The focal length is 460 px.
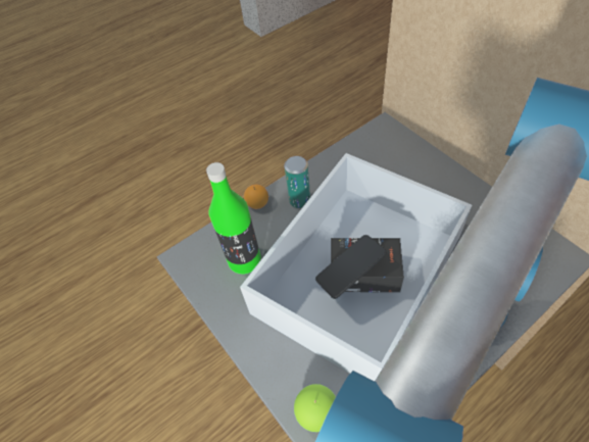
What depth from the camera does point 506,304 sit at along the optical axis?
449 millimetres

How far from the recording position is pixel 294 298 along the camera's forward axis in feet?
3.17

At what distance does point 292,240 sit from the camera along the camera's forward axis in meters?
0.96

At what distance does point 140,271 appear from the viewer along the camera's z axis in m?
1.91

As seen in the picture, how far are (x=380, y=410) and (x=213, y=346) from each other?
4.525ft

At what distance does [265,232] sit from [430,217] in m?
0.38

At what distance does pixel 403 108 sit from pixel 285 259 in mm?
551

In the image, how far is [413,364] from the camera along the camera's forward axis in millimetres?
418

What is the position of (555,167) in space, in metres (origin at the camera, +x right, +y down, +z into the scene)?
(0.292, -0.059, 0.498)

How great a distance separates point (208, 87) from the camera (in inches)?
101.98

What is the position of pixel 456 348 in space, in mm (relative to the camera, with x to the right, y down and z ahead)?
(152, 119, 419)

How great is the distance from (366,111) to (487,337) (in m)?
2.07

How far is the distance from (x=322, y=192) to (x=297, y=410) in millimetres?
447

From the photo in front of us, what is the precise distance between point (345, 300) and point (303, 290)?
0.303ft

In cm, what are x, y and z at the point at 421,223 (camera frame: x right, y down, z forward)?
(29.6, 0.5, 105.3)

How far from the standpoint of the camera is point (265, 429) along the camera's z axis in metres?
1.50

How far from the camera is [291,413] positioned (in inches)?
32.75

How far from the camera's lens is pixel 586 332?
1603 millimetres
